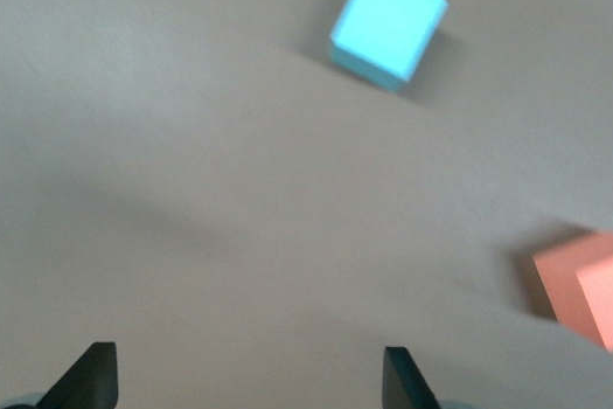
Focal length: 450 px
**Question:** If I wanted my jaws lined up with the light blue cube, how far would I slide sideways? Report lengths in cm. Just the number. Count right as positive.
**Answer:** 8.7

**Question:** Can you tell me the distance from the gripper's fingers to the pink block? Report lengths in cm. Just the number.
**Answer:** 26.6

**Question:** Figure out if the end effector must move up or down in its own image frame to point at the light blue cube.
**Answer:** up

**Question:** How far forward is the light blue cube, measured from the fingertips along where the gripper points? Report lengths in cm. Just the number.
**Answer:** 16.3

